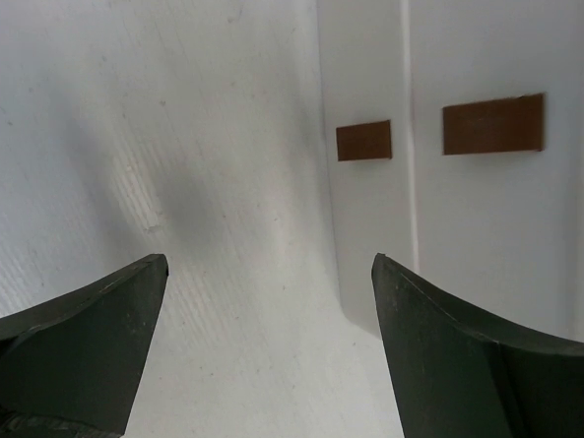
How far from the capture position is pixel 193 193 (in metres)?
0.22

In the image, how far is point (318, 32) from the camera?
9.46 inches

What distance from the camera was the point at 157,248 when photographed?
0.701 feet

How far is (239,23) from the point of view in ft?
0.72

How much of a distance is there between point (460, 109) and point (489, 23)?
3.3cm

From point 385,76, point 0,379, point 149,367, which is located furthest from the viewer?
point 149,367

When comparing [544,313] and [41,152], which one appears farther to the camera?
[41,152]

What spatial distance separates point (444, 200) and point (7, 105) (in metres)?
0.21

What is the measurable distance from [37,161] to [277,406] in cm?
20.9

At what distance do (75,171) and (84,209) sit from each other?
19 millimetres

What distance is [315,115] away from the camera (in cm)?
24.8

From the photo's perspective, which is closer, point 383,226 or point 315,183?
point 383,226

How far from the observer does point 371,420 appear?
0.999ft

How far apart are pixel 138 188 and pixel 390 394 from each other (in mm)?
250

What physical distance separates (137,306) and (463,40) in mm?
160

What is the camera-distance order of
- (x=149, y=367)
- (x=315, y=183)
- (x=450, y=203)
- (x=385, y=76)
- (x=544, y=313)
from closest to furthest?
(x=544, y=313) → (x=450, y=203) → (x=385, y=76) → (x=149, y=367) → (x=315, y=183)

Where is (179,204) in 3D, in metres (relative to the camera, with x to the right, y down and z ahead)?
(-0.063, -0.008, 0.217)

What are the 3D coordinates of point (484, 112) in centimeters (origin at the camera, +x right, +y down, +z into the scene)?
(7.4, -4.1, 14.8)

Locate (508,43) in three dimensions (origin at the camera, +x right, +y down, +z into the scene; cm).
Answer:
(8.0, -6.4, 14.2)

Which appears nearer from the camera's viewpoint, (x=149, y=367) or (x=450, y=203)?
(x=450, y=203)

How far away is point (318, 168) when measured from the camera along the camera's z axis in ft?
0.83

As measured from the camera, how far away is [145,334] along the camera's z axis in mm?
127

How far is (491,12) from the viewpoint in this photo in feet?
0.48
